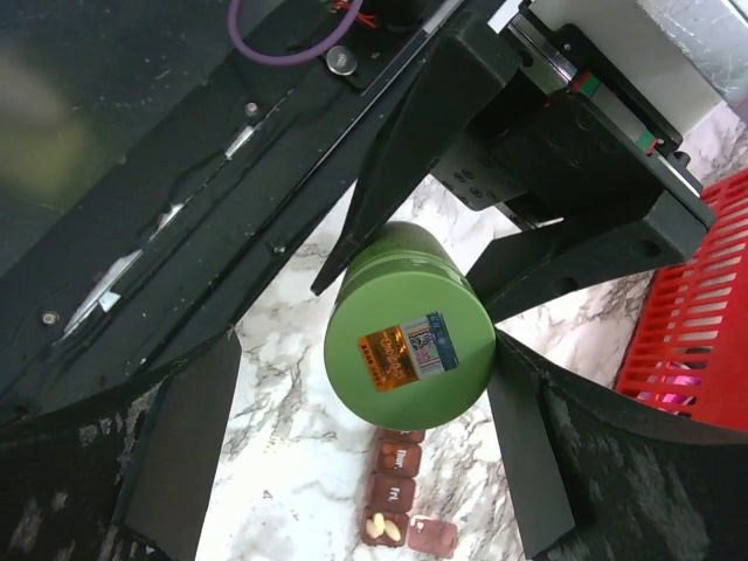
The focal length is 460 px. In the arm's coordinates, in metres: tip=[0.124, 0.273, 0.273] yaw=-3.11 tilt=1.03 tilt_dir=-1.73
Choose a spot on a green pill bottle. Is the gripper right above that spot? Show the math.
Green pill bottle: at (409, 338)
Where the gripper would land: (358, 343)
Error right in the picture ≈ 0.009 m
Error up in the picture ≈ 0.001 m
Picture right, in the arm's axes = (cos(yaw), sin(yaw)) = (cos(-3.11), sin(-3.11)) = (-1.000, -0.032)
Picture up, in the arm's axes = (-sin(yaw), cos(yaw)) = (0.032, -1.000)
Move = error right × picture right + error up × picture up = 0.009 × (-1.000, -0.032) + 0.001 × (0.032, -1.000) = (-0.009, -0.001) m
Target = tip + move = (0.124, 0.273) + (-0.009, -0.001) = (0.115, 0.272) m
Distance to move = √((-0.009)² + (-0.001)²) = 0.009 m
Lined up (within 0.02 m)? 0.009 < 0.02, so yes
